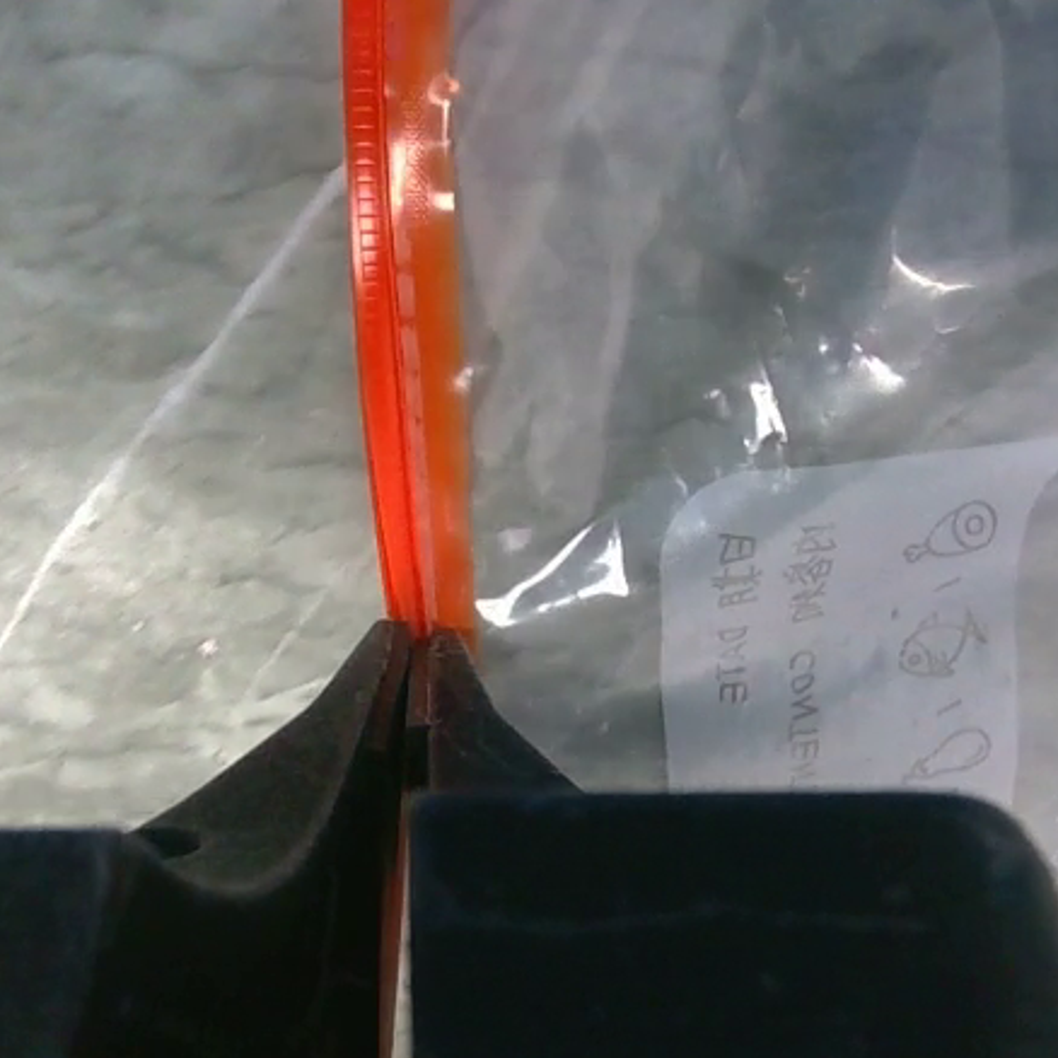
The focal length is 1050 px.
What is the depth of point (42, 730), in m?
0.159
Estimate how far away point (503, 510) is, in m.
0.148
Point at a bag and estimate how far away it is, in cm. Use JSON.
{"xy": [907, 259], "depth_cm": 13.7}
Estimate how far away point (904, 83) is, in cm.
13.0
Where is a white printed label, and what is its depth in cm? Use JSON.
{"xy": [836, 566], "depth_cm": 15.0}
